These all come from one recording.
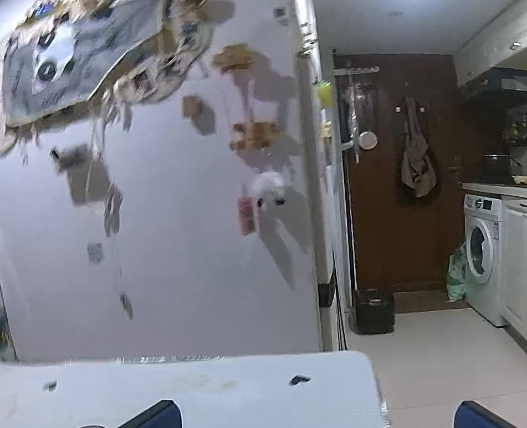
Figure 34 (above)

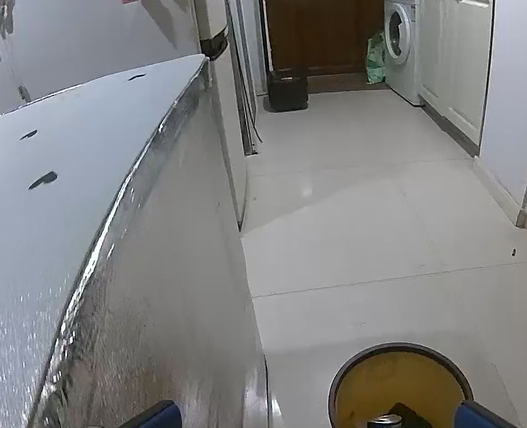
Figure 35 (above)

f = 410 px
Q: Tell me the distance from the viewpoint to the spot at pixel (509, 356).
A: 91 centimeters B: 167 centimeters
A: A
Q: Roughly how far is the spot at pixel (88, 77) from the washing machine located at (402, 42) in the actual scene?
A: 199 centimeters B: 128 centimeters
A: A
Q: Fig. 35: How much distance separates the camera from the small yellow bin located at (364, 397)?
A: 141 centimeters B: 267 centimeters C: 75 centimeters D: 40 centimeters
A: C
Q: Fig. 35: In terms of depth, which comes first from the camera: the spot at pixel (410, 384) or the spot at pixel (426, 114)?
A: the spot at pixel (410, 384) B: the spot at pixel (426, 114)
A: A
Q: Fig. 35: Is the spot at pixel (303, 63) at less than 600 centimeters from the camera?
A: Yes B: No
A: A
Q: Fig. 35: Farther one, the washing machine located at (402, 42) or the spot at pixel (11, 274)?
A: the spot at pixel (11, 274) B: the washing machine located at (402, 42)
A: B
